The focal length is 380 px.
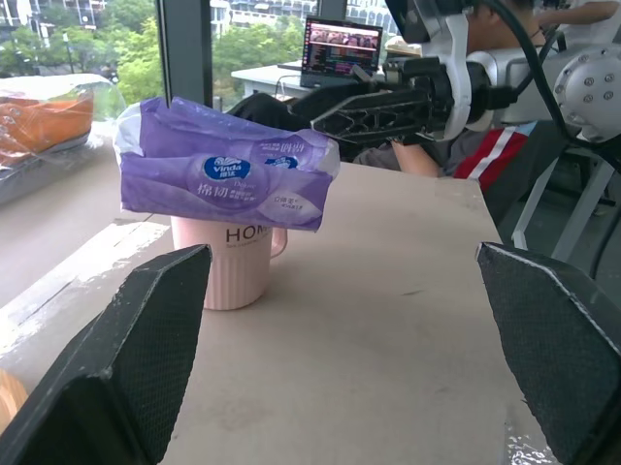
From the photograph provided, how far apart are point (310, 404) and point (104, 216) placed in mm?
301

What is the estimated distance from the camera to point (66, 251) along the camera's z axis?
0.349 meters

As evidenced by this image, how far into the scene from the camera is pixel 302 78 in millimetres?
1178

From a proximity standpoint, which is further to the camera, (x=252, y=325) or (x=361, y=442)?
(x=252, y=325)

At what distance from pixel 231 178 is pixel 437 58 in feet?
0.552

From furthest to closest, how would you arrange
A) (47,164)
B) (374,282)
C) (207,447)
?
(47,164), (374,282), (207,447)

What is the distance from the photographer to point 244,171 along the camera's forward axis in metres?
0.214

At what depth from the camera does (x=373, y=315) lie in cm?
32.2

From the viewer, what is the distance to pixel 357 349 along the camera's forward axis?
11.32 inches

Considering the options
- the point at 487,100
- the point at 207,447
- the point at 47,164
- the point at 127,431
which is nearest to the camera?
the point at 127,431

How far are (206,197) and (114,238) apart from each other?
0.205 metres

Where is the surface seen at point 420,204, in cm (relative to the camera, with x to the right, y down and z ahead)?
(14.8, -3.9, 52.1)

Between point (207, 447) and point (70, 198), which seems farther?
point (70, 198)

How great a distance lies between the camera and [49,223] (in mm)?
383

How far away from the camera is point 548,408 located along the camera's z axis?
73 millimetres

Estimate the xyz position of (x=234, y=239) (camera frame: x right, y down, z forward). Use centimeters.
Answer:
(-5.6, 0.4, 27.6)

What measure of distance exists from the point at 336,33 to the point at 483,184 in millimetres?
707

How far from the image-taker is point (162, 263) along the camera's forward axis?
0.256 ft

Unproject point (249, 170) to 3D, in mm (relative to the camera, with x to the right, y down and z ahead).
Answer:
(-35, -36, 215)

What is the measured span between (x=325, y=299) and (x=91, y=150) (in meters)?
0.425

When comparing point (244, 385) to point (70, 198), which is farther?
point (70, 198)

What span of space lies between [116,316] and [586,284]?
0.084 m

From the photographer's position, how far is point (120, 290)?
2.80 inches
